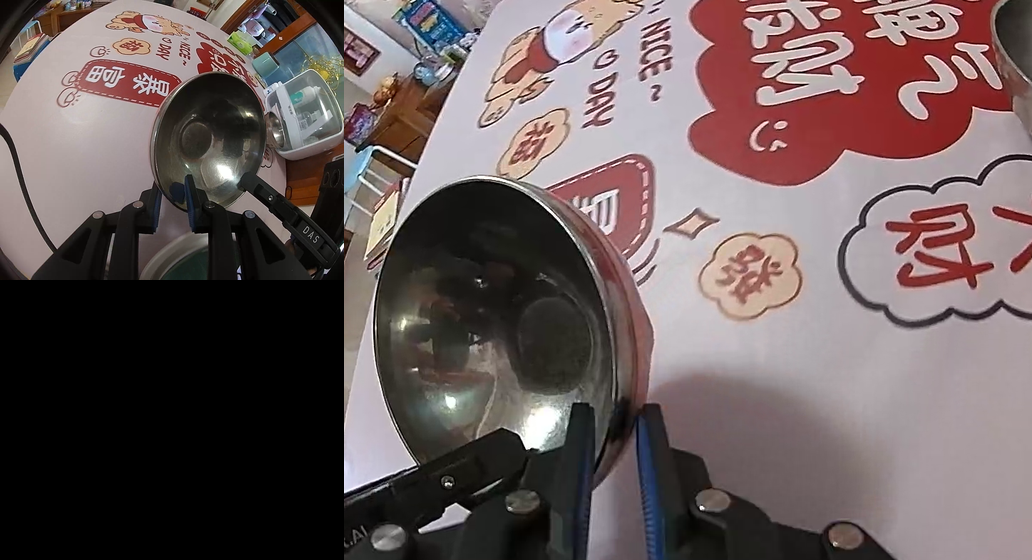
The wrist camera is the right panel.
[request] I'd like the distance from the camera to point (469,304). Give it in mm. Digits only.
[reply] 171
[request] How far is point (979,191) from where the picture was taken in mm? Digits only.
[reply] 186
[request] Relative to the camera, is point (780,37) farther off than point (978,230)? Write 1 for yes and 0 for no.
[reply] 1
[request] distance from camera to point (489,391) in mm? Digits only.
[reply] 171
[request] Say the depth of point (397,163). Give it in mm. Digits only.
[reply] 2054
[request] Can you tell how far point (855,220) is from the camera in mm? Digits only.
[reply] 213
